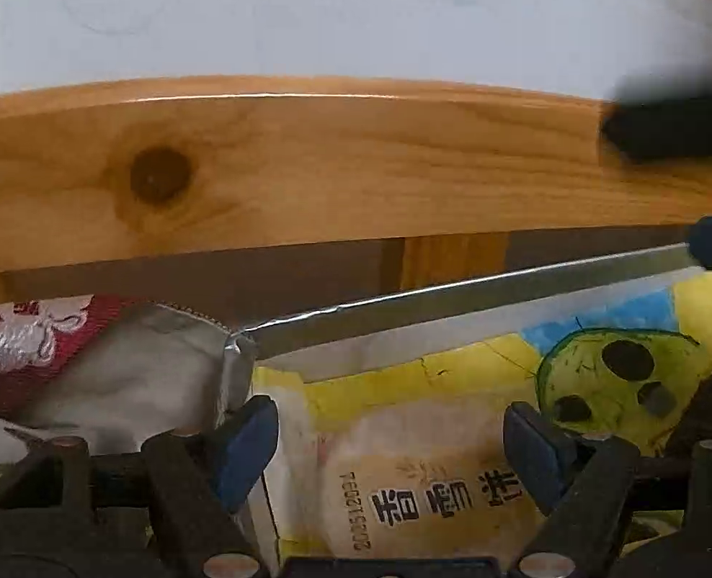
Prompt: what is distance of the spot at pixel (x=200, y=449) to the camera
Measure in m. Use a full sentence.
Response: The camera is separated from the spot at pixel (x=200, y=449) by 0.109 metres.

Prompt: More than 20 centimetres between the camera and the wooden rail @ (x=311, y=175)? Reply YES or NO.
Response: NO

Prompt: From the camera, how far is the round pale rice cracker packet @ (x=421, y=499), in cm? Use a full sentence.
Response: In this image, the depth of the round pale rice cracker packet @ (x=421, y=499) is roughly 16.0 centimetres.

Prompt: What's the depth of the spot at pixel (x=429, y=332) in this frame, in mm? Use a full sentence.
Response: The range from the camera to the spot at pixel (x=429, y=332) is 198 millimetres.

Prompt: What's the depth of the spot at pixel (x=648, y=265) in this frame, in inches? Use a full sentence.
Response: The z-distance from the camera to the spot at pixel (x=648, y=265) is 8.9 inches.

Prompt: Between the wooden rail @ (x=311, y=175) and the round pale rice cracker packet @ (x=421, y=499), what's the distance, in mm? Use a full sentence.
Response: Taking depth into account, the wooden rail @ (x=311, y=175) and the round pale rice cracker packet @ (x=421, y=499) are 108 millimetres apart.

